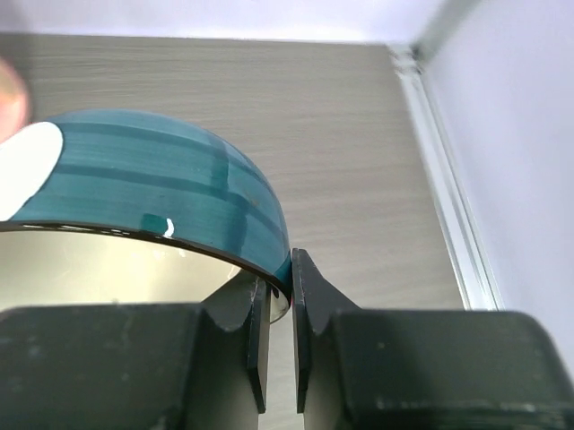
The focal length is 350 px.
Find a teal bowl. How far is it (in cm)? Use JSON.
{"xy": [138, 176], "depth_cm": 8.9}
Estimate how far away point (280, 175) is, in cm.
47.9
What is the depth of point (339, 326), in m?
0.037
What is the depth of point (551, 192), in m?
0.435
